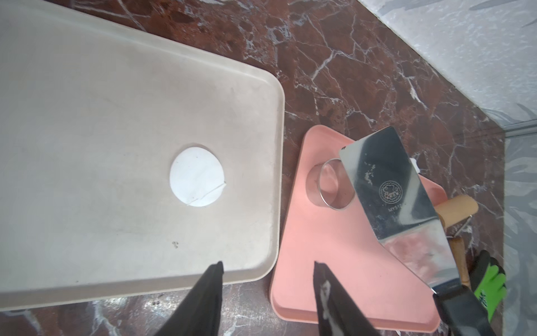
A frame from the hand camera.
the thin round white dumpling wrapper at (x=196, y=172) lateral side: Left.
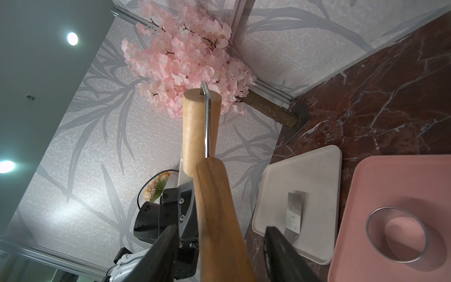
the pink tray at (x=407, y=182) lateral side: Right.
